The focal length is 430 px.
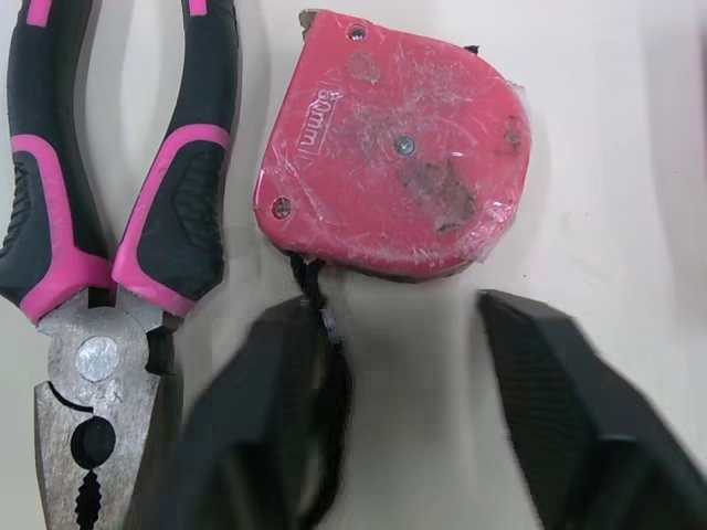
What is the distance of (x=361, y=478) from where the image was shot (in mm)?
94

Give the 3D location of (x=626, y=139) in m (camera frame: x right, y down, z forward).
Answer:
(0.071, -0.033, 0.114)

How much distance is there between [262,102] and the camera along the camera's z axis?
0.115 m

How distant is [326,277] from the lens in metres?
0.104

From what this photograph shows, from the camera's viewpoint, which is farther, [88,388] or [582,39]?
[582,39]

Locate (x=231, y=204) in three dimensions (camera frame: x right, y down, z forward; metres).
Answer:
(-0.031, -0.015, 0.108)

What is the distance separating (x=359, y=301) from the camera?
10.3cm

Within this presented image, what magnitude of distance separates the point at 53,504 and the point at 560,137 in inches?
5.57

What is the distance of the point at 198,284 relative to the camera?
96 mm

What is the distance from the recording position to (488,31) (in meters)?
0.122

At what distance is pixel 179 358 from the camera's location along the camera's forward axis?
0.100 meters

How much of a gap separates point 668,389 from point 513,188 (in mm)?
59

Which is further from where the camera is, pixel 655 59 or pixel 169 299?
pixel 655 59

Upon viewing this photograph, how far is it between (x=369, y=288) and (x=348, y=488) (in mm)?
44

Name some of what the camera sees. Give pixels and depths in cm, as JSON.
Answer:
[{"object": "tape measure", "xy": [392, 155], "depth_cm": 9.5}]

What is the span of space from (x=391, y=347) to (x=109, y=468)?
63 mm

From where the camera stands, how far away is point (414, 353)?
100 millimetres
